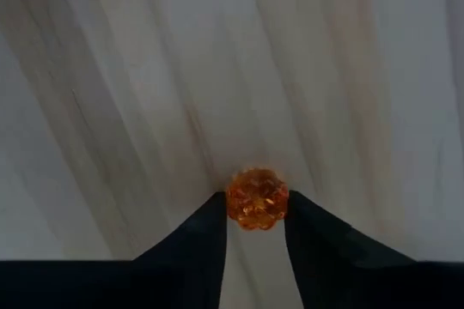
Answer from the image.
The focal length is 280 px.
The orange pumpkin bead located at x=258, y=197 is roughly 2.1 cm across.
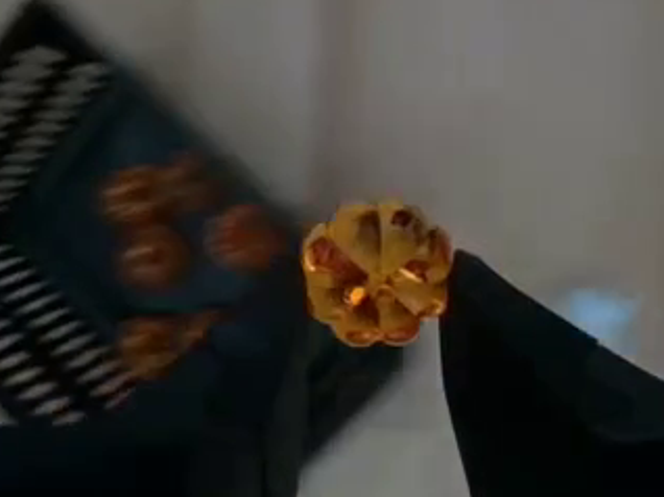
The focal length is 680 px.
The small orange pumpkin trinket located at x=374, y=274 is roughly 2.1 cm across.
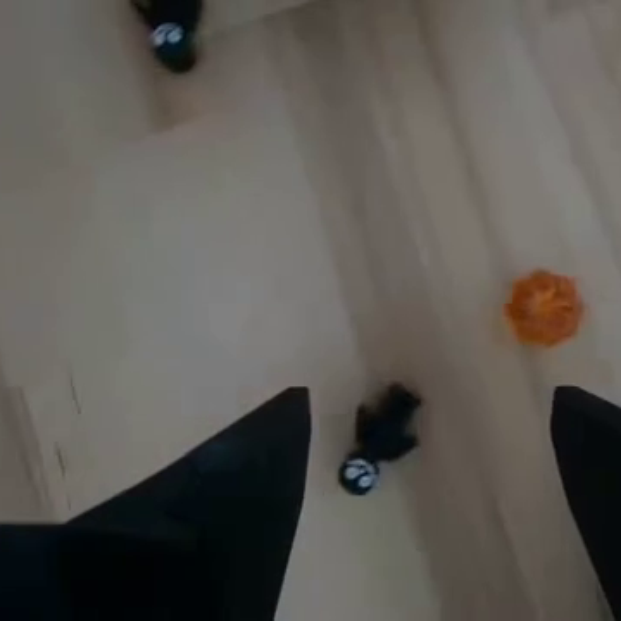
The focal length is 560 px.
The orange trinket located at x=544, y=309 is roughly 2.3 cm across.
